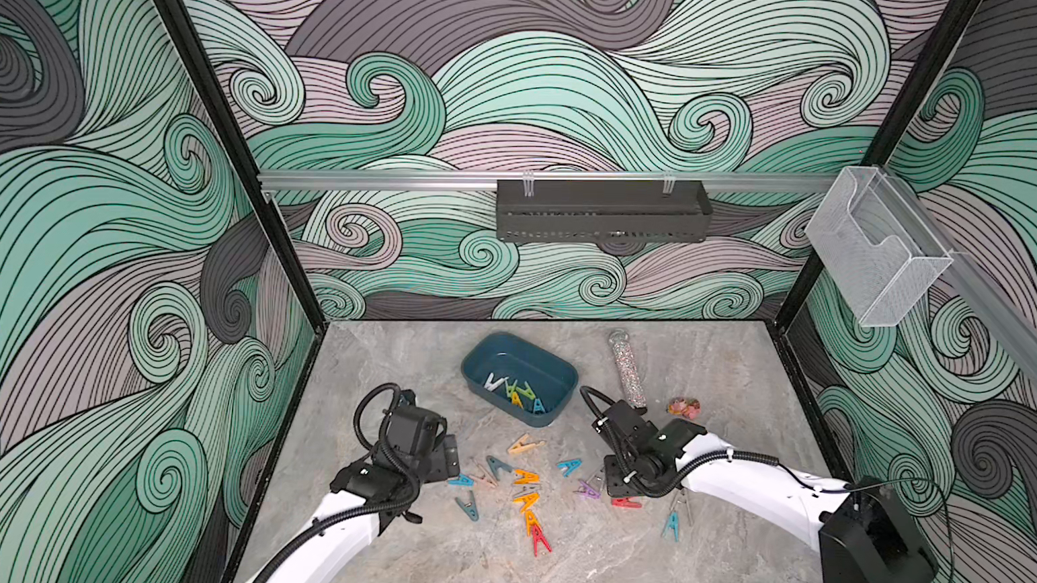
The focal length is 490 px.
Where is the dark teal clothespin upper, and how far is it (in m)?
(494, 465), 0.968 m
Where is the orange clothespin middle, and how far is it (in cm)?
(526, 501), 92.4 cm
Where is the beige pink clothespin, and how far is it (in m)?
(486, 478), 0.947 m
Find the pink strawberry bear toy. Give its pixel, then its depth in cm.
(690, 407), 102.5 cm
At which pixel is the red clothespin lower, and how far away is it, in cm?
(538, 536), 87.9 cm
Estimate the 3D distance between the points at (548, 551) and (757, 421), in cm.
53.4
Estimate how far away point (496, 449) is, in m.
1.002
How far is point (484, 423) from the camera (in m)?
1.046
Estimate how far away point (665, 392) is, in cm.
109.7
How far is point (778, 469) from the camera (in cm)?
52.7
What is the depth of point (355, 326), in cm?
122.7
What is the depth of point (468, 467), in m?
0.971
